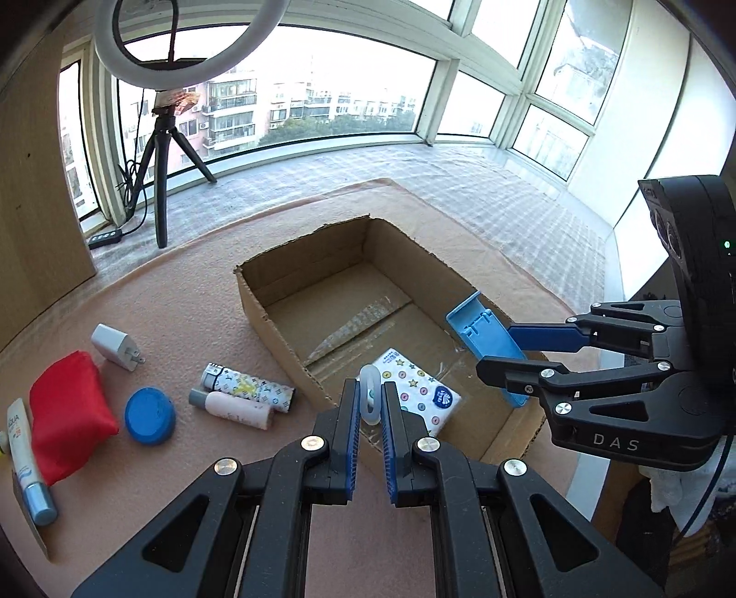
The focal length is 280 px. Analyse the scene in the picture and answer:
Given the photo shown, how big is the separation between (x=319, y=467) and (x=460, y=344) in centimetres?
24.3

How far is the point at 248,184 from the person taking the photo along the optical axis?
434 millimetres

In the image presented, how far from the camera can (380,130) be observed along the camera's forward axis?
0.71 m

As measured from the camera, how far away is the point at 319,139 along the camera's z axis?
0.59m

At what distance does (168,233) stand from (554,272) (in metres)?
0.66

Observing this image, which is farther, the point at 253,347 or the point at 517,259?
the point at 517,259

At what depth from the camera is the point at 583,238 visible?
65.6cm

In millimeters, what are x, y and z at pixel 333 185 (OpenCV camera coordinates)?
(-67, -234, 477)

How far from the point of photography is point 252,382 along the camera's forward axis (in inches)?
8.36

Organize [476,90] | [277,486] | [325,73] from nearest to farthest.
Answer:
1. [277,486]
2. [325,73]
3. [476,90]

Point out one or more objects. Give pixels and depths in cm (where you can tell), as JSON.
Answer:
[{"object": "sunscreen tube", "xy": [25, 459]}, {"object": "open cardboard box", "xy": [257, 299]}, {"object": "patterned tissue pack", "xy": [416, 391], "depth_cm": 20.8}, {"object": "stand", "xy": [485, 340], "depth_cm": 15.7}, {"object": "small translucent white case", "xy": [369, 399]}, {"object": "ring-light tripod", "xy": [158, 151]}]

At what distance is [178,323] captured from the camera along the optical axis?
0.24 m

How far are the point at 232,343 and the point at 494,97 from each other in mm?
1470

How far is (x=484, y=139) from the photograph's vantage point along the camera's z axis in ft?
3.74

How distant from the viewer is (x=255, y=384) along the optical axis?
212mm

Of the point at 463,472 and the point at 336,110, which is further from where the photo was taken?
the point at 336,110

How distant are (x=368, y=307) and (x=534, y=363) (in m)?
0.19

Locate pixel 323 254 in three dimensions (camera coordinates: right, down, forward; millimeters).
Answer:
(-48, -62, 286)
